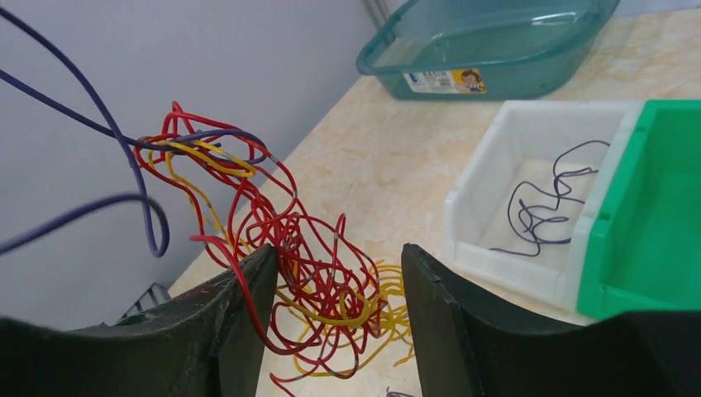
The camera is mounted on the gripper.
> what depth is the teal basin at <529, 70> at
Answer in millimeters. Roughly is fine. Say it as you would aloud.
four hundred twenty-eight millimetres
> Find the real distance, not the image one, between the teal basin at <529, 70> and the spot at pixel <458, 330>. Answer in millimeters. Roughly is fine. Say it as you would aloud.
four hundred forty-one millimetres
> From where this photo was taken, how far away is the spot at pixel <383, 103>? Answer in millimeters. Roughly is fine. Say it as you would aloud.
six hundred fifty-four millimetres
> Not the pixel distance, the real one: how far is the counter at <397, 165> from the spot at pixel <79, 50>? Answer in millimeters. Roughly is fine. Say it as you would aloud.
four hundred eighty-nine millimetres
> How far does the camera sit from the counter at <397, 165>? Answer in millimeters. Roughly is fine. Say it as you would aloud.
five hundred twenty-eight millimetres
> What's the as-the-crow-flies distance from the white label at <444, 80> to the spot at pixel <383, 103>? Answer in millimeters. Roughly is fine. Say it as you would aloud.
one hundred sixty millimetres
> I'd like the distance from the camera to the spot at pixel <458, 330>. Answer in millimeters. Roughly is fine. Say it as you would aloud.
seventy-six millimetres
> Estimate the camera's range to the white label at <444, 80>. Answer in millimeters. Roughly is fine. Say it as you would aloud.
five hundred twelve millimetres
